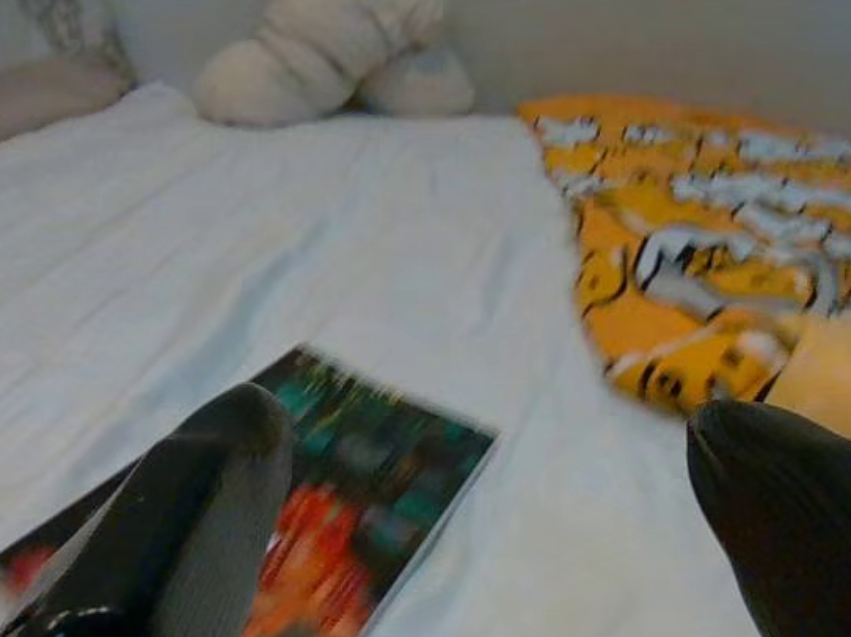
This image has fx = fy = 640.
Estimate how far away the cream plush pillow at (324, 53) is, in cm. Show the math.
Physical span ~ 38.4 cm
Edges: (208, 62), (440, 46)
Span in the image = sqrt((440 - 208)**2 + (62 - 46)**2) = 233 px
Distance = focal length * physical span / span in the image = 640 * 38.4 / 233 = 105.5 cm
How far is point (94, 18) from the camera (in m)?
1.150
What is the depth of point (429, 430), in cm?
36.5
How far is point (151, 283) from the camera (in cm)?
53.1
